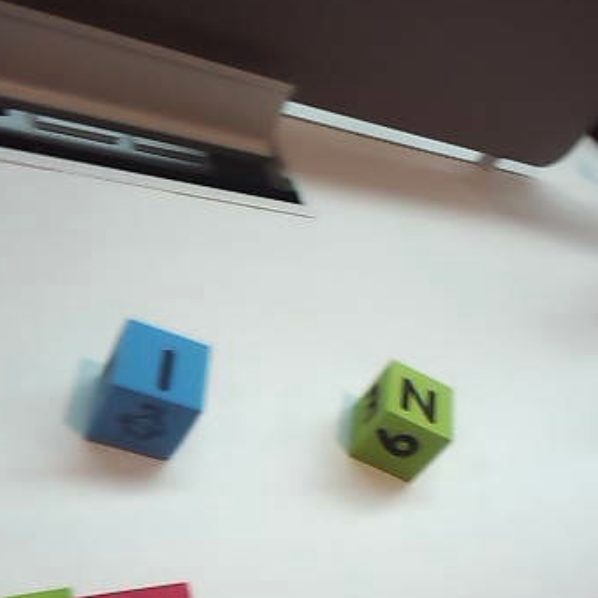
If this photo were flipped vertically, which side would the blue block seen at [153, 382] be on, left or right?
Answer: left
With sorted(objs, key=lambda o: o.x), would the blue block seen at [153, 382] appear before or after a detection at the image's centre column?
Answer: before
